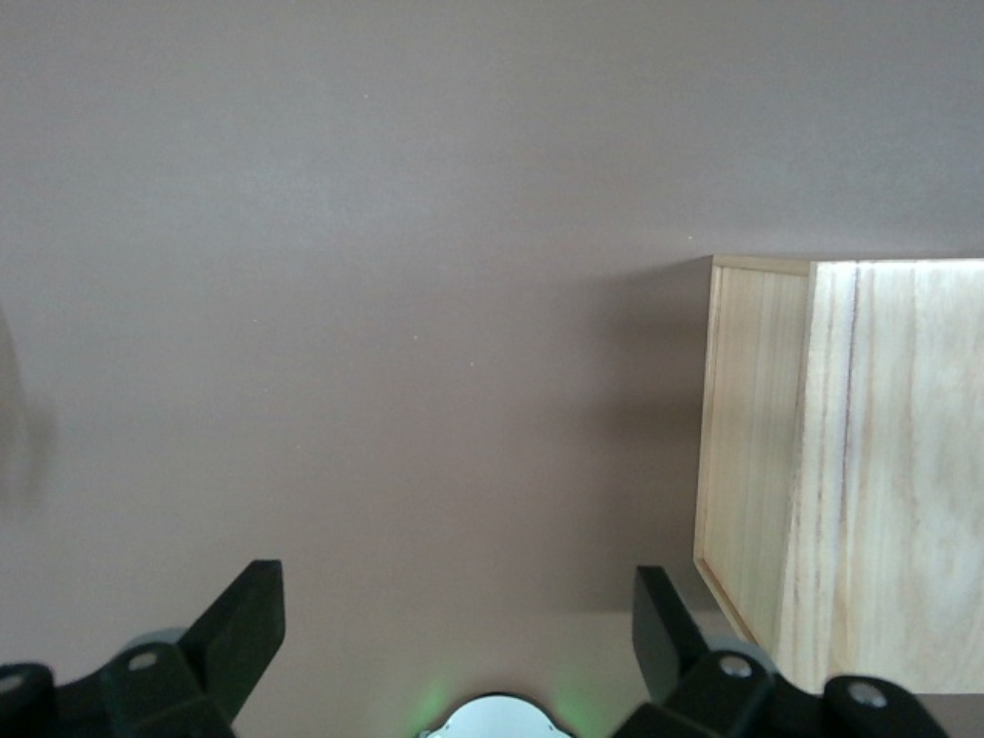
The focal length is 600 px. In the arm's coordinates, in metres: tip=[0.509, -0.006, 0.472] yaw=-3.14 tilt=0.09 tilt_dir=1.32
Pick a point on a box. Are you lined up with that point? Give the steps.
Box: pixel (861, 478)
Spot straight below the gripper: (497, 356)
Gap right in the image: about 0.272 m
Gap up in the image: about -0.065 m
Image right, in the arm's axes = (cos(yaw), sin(yaw)) = (cos(-3.14), sin(-3.14)) = (-1.000, -0.002)
Image up, in the arm's axes = (-sin(yaw), cos(yaw)) = (0.002, -1.000)
Move = gap right * image right + gap up * image up = 0.272 * (-1.000, -0.002) + (-0.065) * (0.002, -1.000) = (-0.272, 0.064) m
New position = tip + move = (0.509, -0.006) + (-0.272, 0.064) = (0.237, 0.058) m
Length of the move = sqrt((-0.272)^2 + 0.064^2) = 0.279 m
Lined up (within 0.02 m)? 0.279 >= 0.02, so no
